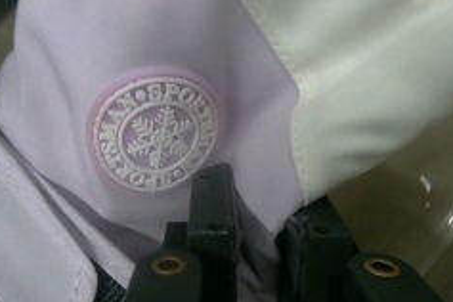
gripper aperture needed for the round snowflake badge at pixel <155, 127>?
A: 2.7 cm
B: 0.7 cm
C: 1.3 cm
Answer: A: 2.7 cm
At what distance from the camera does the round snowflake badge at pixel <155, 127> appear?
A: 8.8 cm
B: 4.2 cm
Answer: A: 8.8 cm
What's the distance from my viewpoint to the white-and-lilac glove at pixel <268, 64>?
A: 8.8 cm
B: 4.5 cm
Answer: A: 8.8 cm
